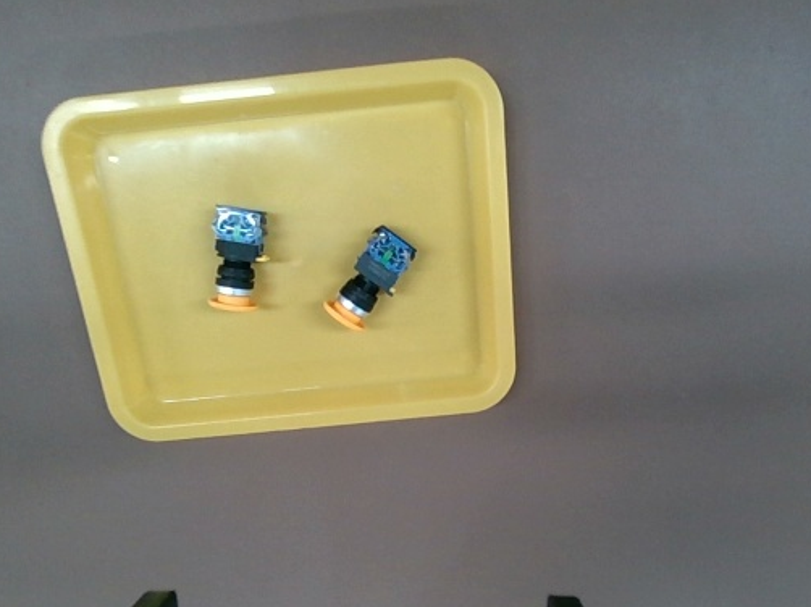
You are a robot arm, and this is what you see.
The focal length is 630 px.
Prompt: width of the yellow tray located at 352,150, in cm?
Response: 33.2 cm, roughly.

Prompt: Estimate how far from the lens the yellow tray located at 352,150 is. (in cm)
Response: 47.8 cm, roughly.

